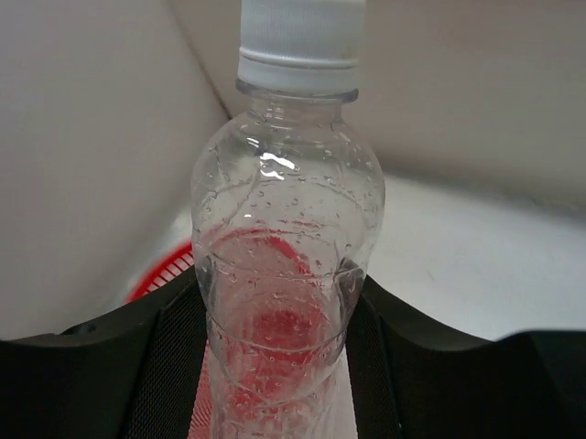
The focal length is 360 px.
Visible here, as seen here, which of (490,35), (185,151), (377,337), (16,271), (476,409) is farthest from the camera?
(185,151)

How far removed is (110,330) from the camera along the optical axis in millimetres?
75

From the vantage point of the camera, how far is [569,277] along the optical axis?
524 mm

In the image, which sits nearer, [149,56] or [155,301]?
[155,301]

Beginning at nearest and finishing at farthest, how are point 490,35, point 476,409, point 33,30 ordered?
point 476,409
point 490,35
point 33,30

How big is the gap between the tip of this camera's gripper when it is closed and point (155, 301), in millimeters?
61

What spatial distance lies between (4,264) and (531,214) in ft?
2.839

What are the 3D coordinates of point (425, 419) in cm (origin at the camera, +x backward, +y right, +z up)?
(-6.1, 2.3, -3.4)

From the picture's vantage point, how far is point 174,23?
654 mm

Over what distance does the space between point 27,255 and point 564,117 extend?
822 mm

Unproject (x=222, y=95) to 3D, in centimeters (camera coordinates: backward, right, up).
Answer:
(-78.2, -15.4, 28.4)

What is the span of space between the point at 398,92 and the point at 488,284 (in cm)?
32.6

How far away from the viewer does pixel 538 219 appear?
568 millimetres

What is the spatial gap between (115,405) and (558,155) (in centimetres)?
57.0

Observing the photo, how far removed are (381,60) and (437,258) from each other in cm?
32.8

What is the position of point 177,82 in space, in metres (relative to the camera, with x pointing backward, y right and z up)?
(-0.702, -0.229, 0.281)

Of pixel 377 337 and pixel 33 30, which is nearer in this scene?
pixel 377 337

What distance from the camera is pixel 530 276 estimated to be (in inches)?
21.34

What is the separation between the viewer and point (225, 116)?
0.831 meters

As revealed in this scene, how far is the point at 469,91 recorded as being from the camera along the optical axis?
467mm

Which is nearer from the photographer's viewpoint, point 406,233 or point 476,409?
point 476,409

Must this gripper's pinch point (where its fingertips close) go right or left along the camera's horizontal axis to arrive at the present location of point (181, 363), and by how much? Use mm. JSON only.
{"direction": "left", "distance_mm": 27}

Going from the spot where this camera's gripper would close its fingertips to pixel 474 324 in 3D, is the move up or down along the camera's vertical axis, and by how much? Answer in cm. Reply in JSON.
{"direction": "down", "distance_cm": 13.1}

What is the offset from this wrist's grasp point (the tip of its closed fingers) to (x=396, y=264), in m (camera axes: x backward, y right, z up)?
(-0.471, 0.186, -0.052)

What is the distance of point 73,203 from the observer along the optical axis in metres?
0.635

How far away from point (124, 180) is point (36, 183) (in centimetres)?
14.8

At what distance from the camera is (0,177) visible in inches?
21.16
